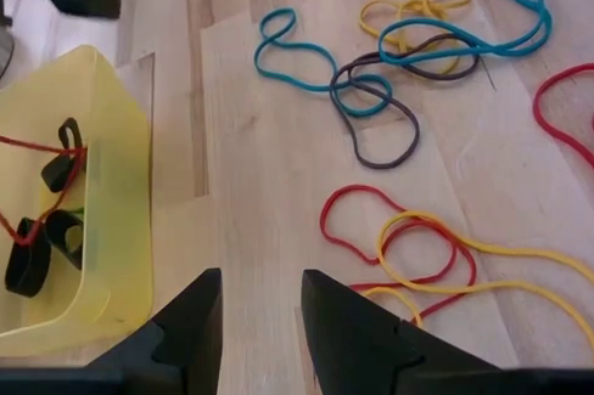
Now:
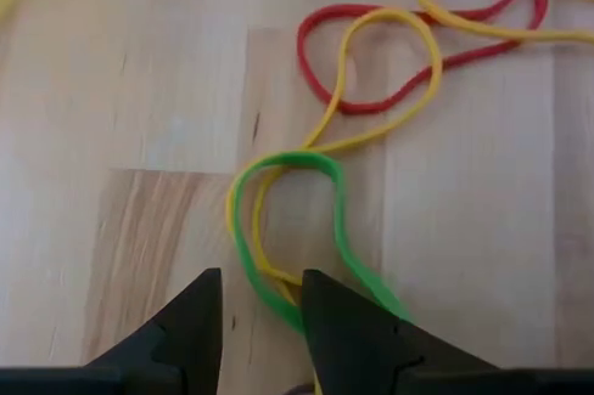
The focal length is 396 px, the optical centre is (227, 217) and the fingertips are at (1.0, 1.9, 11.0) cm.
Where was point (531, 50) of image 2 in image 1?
[476, 296]
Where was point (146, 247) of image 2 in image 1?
out of view
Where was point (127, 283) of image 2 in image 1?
out of view
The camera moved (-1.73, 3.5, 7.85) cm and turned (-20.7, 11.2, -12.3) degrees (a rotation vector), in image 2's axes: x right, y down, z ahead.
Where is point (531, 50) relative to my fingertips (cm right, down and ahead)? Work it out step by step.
Same point in image 1: (476, 296)
Lens distortion: small
Corrected for the turn = (476, 296) rotated by (20.7, -11.2, 12.3) degrees = (369, 189)
Parallax in x = 369 - 531 = -162 px
Pixels from centre = 369 - 227 = 142 px
Depth = (focal length * move right - pixels from centre * move ahead) / parallax = (396 * (-1.73) - 142 * 7.85) / (-162) = (-685.08 - 1114.7) / (-162) = -1799.78 / (-162) = 11.1 cm
Right of the camera ~ 8.7 cm
Down from the camera ~ -4.8 cm
Offset = (right, down, depth) - fingertips = (8.7, -4.8, 11.1) - (1.0, 1.9, 11.0) = (7.7, -6.7, 0.1) cm
Is that point where the fingertips would close? no
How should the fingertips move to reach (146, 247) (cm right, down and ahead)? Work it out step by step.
Same point in image 1: out of view, so can't triangulate
Depth by eye ~ 12.3 cm
Right of the camera = (x - centre x) * depth / focal length = (146 - 227) * 12.3 / 396 = -2.5 cm
Down from the camera = (y - centre y) * depth / focal length = (247 - 217) * 12.3 / 396 = 0.9 cm
Offset = (right, down, depth) - fingertips = (-2.5, 0.9, 12.3) - (1.0, 1.9, 11.0) = (-3.5, -1.0, 1.3) cm
Is that point where the fingertips would close? no
